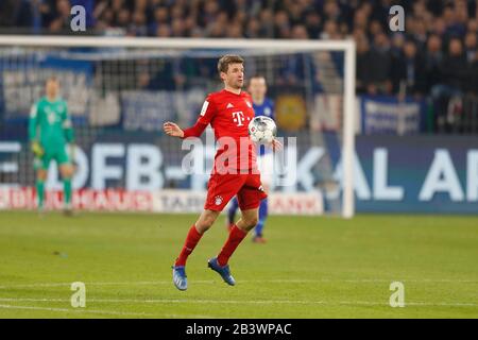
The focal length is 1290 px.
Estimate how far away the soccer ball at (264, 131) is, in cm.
1263.3
